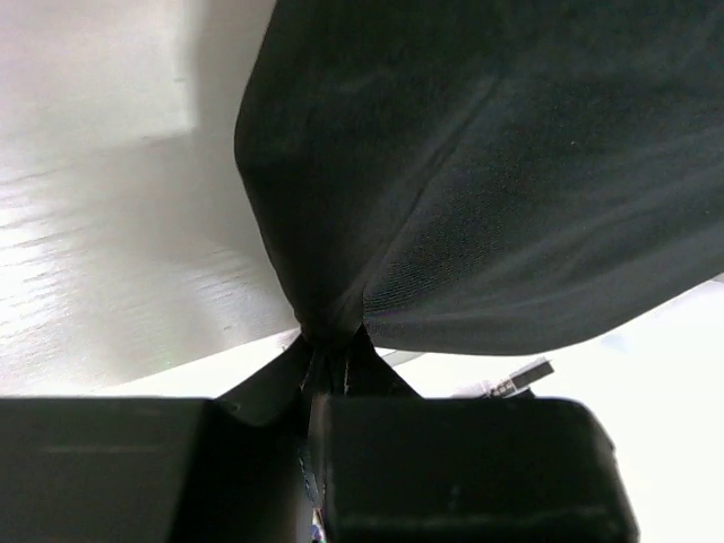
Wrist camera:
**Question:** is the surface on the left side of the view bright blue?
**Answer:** No, it's a pale whitish-grey surface.

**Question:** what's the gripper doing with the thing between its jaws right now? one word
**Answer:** Grasping

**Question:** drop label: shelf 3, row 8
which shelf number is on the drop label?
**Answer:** shelf 3

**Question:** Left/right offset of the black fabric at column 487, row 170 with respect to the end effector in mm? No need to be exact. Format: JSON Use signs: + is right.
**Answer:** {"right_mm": 37}

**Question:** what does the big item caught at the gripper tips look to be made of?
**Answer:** It looks like thin, soft woven or knit cloth.

